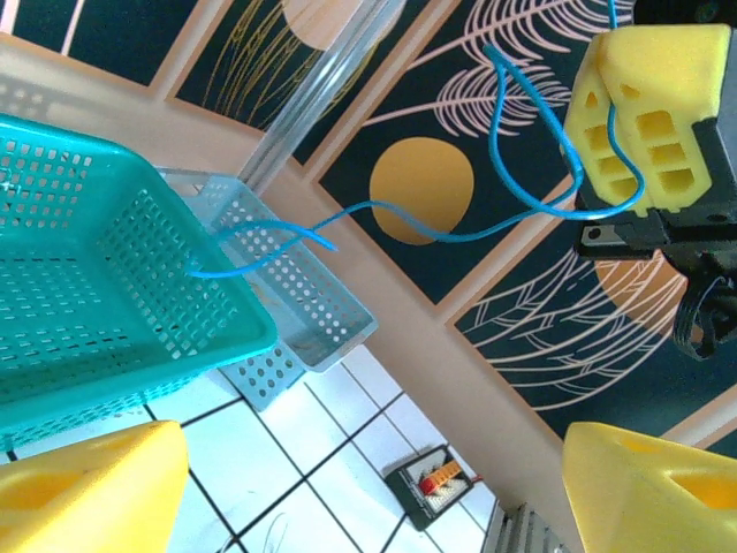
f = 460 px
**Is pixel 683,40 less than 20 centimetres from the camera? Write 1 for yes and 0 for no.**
1

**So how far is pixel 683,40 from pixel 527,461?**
My estimate is 682 millimetres.

